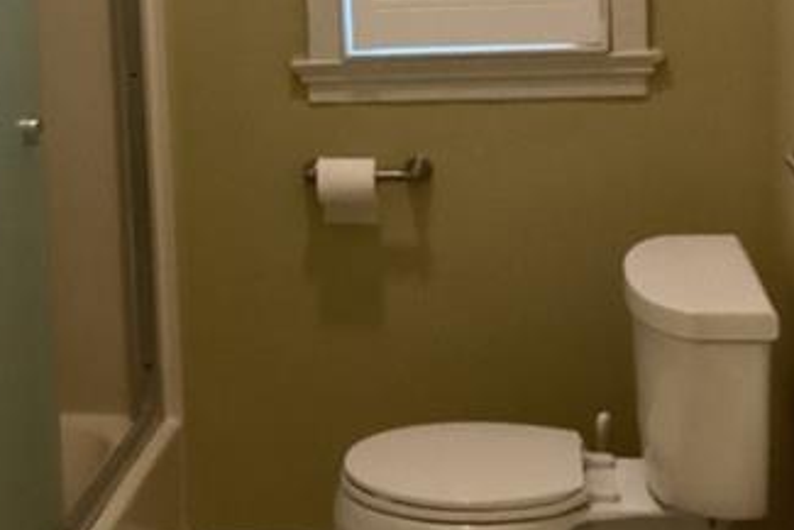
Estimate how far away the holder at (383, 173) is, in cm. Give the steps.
Edge pixels: (303, 172), (432, 168)
Real size ~ 24.4 cm
Size in the image = sqrt((432 - 303)**2 + (172 - 168)**2) = 129 px
Focal length ~ 1680 px
Distance = focal length * real size / size in the image = 1680 * 24.4 / 129 = 317.8 cm
